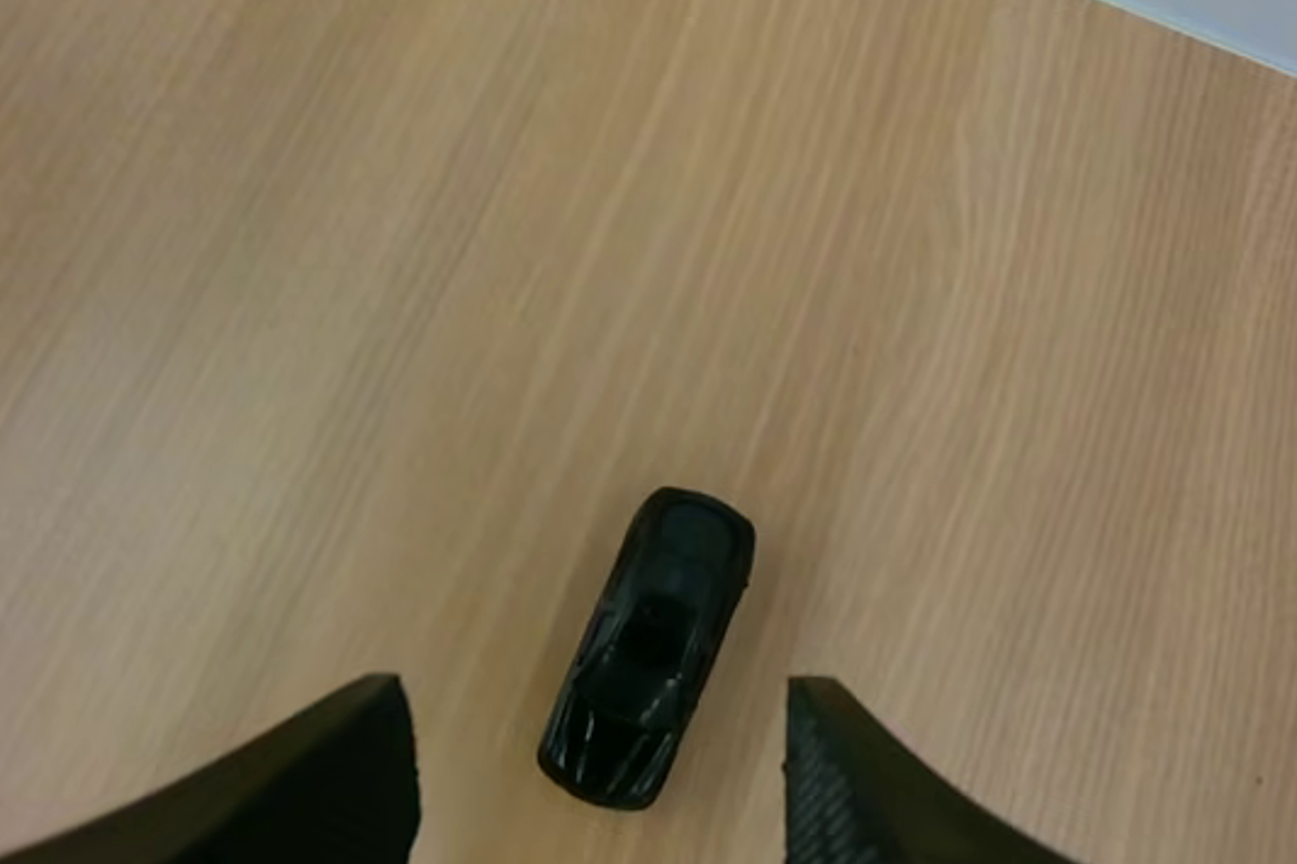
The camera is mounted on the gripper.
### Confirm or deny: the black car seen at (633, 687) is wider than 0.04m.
no

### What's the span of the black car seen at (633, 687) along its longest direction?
6.7cm

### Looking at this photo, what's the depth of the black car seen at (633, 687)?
19.1cm

